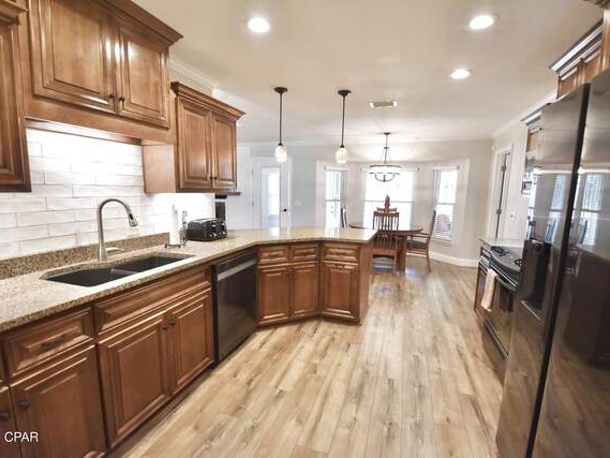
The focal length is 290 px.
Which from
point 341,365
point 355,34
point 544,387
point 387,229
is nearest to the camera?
point 544,387

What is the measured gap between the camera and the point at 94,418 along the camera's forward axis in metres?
1.37

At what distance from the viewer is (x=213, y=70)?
8.76 ft

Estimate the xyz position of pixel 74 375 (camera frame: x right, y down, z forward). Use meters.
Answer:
(-1.01, 0.64, 1.28)

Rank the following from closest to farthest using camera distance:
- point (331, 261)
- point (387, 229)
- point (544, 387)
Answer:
point (544, 387) → point (331, 261) → point (387, 229)

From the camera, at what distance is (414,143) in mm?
5960

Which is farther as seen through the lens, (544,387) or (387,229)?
(387,229)

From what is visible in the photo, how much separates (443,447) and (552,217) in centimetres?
135

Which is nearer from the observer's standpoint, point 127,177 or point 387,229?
point 127,177

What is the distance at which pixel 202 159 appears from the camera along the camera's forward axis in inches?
97.8

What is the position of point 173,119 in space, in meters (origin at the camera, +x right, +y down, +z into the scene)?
(-0.99, -0.82, 2.18)

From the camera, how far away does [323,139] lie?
20.1ft

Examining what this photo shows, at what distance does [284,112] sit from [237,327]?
2939 mm

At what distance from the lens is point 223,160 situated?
2755 millimetres

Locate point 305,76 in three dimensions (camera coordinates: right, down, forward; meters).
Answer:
(0.00, -1.43, 2.73)

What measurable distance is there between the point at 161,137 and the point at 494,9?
2.22 meters

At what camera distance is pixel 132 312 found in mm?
1528

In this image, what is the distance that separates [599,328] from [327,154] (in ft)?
19.1

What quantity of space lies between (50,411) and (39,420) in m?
0.04

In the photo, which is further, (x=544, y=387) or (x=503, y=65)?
(x=503, y=65)

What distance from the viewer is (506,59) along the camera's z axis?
228cm

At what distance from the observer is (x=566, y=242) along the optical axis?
1.03m

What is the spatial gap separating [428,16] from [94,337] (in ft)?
8.24
